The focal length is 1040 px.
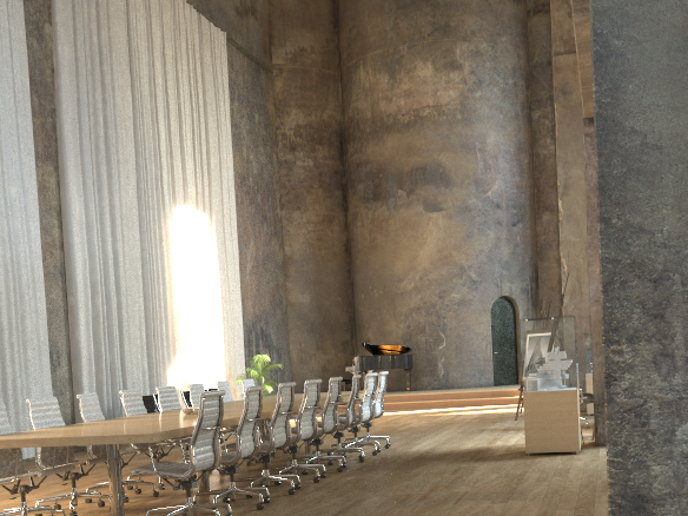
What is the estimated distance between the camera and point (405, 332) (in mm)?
26681

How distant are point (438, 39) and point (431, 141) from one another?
8.17ft

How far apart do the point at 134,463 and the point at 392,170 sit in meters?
15.1

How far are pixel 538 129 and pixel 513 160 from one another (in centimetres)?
145

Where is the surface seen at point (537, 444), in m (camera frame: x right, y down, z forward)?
(2.19, 2.09, 11.56)

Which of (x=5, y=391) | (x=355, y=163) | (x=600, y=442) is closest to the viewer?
(x=600, y=442)

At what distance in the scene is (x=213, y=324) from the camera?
21.9 meters

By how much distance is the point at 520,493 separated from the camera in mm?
8522

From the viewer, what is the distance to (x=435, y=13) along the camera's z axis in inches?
1067

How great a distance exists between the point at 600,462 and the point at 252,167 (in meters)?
16.7

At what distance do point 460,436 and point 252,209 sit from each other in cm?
1198

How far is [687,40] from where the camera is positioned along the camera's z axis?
196 inches

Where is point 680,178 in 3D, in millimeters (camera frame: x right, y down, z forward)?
(1537, -350, 4922)

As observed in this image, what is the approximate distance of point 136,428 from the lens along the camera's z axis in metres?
7.90

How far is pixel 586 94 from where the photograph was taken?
37.8 ft

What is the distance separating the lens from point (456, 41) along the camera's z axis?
27.0 meters

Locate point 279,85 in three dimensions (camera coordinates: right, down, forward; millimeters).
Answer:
(-1698, -4432, 28260)

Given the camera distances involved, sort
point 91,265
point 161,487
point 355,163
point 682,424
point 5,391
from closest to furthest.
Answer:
point 682,424 < point 161,487 < point 5,391 < point 91,265 < point 355,163

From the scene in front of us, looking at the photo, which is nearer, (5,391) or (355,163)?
(5,391)

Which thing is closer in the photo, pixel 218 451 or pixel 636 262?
pixel 636 262

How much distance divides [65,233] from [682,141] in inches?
509

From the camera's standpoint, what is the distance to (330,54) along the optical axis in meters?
29.2

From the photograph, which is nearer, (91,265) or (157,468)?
(157,468)
